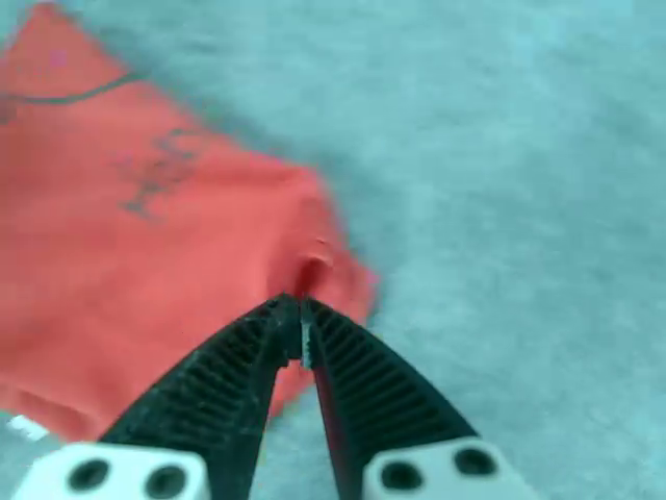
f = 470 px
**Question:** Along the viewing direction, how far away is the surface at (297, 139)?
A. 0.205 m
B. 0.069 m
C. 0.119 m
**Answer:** A

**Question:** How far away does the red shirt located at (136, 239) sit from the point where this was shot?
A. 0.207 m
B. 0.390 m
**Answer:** A

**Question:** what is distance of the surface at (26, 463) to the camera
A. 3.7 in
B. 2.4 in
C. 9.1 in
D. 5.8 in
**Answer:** C

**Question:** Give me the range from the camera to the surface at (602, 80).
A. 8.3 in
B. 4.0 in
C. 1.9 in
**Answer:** A

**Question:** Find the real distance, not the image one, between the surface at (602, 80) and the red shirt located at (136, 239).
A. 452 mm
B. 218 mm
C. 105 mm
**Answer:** B

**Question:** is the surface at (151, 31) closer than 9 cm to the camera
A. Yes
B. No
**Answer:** B

